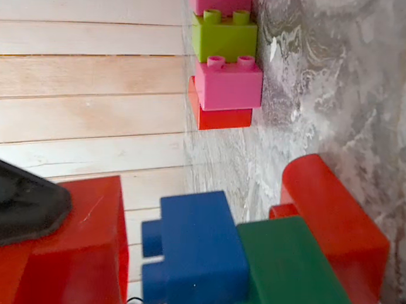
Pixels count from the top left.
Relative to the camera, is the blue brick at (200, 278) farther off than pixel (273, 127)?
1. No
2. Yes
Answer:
1.
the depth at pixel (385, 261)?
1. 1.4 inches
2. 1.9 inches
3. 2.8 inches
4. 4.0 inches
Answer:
4.
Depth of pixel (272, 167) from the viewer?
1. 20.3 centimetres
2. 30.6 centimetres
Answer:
1.
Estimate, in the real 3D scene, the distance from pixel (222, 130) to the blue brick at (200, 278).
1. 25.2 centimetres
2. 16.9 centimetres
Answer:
1.
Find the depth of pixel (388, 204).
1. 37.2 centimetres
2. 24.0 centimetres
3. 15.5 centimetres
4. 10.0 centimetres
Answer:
4.
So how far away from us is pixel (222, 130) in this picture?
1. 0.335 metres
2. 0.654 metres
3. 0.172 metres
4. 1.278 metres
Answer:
1.
